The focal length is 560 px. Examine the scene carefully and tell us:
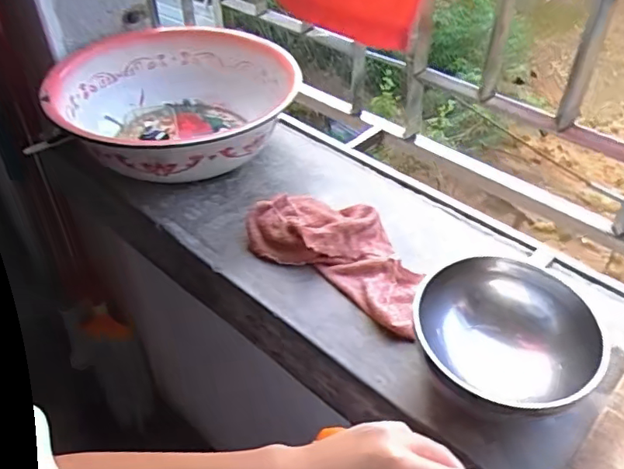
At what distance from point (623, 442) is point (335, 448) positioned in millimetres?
268

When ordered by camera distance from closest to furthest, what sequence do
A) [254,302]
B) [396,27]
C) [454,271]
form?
[396,27] → [454,271] → [254,302]

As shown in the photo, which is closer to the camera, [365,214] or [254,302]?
[254,302]

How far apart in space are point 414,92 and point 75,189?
0.537 meters

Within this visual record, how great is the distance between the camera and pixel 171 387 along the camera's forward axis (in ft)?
4.161

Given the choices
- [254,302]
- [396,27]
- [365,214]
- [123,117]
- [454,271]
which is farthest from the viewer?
[123,117]

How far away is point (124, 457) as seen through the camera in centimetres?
40.3

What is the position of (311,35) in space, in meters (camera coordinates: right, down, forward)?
(-0.001, -0.311, 0.874)

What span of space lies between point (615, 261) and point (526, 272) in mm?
247

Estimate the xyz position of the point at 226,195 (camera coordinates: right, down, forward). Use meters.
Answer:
(-0.114, -0.052, 0.742)

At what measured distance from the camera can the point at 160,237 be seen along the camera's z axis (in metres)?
0.706

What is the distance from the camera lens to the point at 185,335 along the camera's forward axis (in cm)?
119.7

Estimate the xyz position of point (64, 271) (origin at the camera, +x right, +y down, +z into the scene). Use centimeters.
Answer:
(-50.4, 7.5, 114.1)

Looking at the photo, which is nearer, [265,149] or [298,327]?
[298,327]

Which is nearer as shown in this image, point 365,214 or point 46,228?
point 365,214

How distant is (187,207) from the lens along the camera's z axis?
725 millimetres

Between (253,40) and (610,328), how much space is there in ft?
2.052

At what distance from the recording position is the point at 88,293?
1.175 m

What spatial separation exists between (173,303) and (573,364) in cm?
82.4

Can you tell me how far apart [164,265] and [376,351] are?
0.319 m

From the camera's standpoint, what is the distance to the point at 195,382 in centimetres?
125.9

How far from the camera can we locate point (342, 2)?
351 millimetres

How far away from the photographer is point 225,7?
98.8cm
